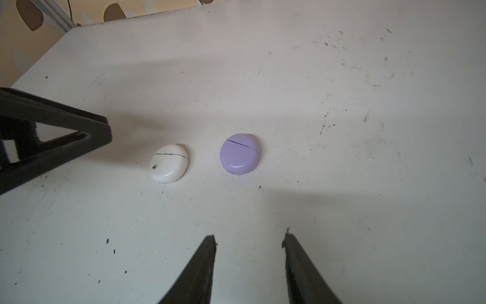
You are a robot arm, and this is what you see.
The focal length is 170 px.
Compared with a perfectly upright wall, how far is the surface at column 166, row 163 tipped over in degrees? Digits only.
84
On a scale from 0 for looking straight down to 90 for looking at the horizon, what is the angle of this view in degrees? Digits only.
31
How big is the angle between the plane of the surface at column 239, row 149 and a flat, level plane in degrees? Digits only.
5
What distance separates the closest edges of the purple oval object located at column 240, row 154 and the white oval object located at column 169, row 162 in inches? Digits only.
1.9
